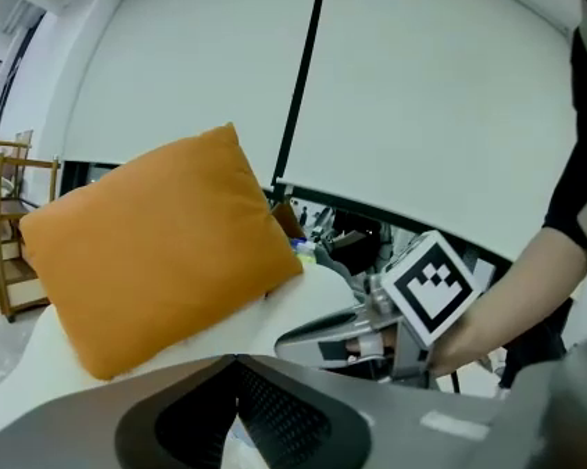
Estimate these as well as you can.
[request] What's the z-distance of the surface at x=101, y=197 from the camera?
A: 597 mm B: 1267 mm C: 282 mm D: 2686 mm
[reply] C
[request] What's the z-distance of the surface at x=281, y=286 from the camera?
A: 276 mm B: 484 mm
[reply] B
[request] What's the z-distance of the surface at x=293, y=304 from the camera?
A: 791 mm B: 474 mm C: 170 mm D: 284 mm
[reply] B
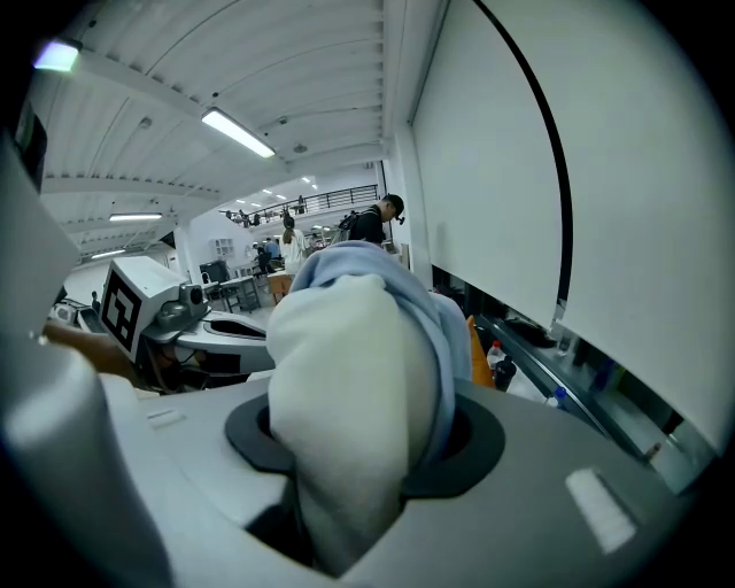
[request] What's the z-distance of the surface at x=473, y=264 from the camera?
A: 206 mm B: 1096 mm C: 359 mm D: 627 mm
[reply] B
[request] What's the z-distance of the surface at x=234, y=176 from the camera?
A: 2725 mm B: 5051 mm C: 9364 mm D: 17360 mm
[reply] A
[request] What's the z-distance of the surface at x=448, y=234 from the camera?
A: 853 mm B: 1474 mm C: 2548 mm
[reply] B
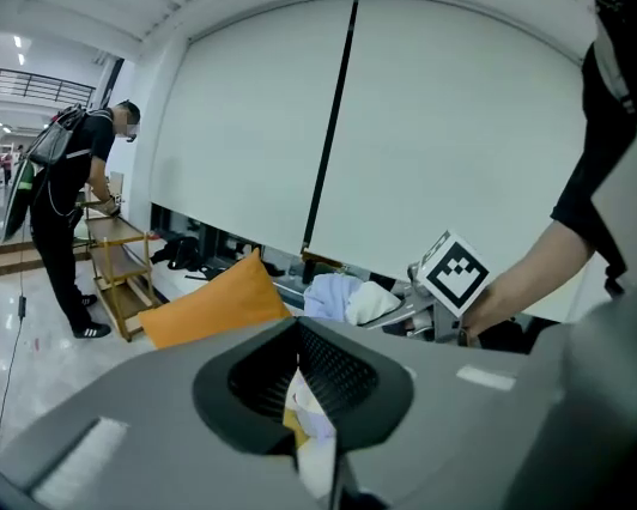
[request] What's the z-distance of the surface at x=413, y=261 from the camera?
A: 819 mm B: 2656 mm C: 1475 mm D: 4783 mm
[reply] A
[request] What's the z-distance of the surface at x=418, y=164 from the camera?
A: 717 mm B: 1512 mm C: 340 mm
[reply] A
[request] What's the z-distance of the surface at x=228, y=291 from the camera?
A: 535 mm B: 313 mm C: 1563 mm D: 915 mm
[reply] A
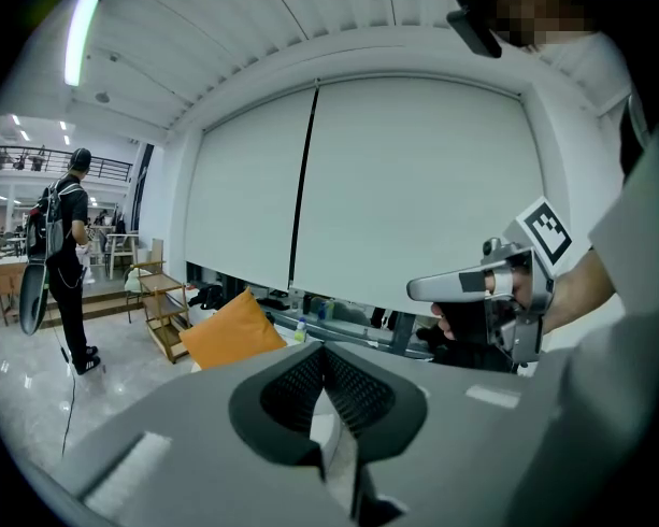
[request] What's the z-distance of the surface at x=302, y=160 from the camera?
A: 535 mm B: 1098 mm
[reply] B
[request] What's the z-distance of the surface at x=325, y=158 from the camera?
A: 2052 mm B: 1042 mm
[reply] B
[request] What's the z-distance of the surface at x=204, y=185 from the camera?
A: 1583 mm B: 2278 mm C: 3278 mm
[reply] A
